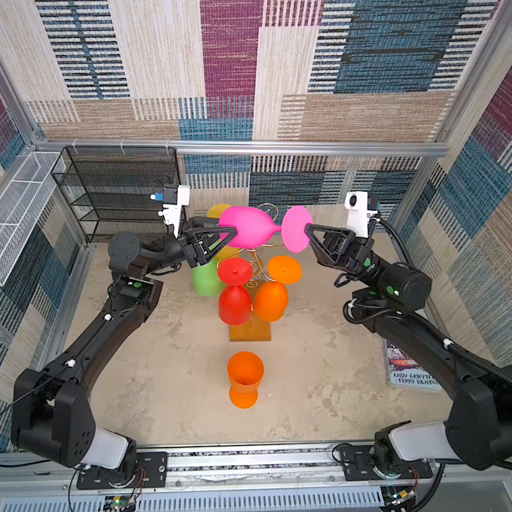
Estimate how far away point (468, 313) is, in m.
0.900
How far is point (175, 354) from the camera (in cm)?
93.8
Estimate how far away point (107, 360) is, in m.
0.513
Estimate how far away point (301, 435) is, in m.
0.798
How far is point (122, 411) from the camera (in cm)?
83.6
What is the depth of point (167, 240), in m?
0.604
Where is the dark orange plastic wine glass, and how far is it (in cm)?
(245, 370), 79.6 cm
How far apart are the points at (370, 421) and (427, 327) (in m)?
0.409
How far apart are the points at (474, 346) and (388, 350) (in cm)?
22.3
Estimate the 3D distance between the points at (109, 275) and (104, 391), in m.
0.403
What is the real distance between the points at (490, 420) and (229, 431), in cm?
55.1
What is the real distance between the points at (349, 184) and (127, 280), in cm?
85.4
